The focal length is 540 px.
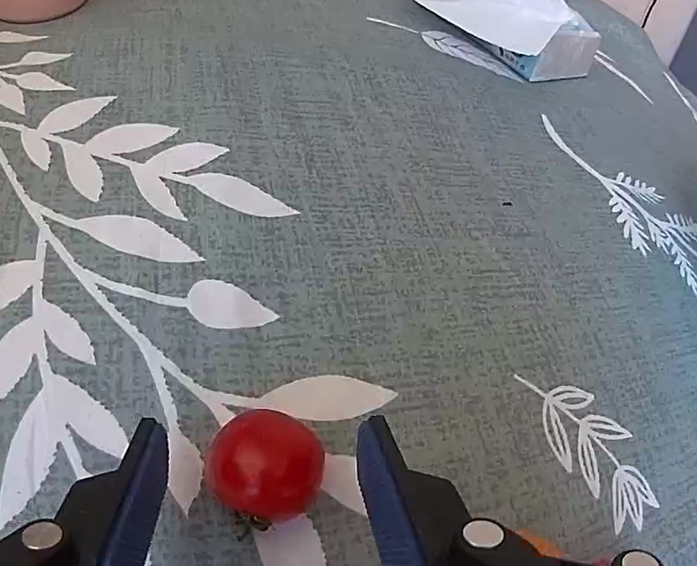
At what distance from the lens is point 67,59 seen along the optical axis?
8.91 inches

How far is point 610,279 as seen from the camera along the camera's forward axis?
0.238 meters

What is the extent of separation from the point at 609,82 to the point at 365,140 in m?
0.288

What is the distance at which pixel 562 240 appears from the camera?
0.245 metres

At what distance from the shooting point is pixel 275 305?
0.578ft

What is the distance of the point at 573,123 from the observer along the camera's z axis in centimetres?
32.6

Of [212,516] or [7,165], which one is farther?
[7,165]

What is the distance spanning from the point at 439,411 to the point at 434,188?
10.9cm

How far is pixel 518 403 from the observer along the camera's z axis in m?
0.179

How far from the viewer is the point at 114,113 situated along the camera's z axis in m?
0.212

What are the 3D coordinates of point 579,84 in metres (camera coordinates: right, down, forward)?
(0.183, -0.151, 0.375)

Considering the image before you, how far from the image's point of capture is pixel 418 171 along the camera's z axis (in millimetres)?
244

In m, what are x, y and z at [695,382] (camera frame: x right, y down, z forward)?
(0.164, 0.044, 0.214)

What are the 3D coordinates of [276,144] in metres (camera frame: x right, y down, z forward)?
(-0.030, -0.060, 0.227)

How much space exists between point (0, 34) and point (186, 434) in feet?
0.808

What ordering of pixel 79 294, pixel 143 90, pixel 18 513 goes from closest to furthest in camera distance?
pixel 18 513
pixel 79 294
pixel 143 90

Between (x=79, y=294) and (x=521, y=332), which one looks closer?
(x=79, y=294)

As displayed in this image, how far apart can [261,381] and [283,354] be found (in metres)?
0.012

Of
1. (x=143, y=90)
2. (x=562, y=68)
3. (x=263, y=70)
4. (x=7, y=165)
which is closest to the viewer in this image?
(x=7, y=165)

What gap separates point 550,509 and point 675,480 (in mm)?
68

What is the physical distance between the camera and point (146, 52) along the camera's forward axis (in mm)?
246

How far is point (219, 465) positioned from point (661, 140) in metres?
0.404
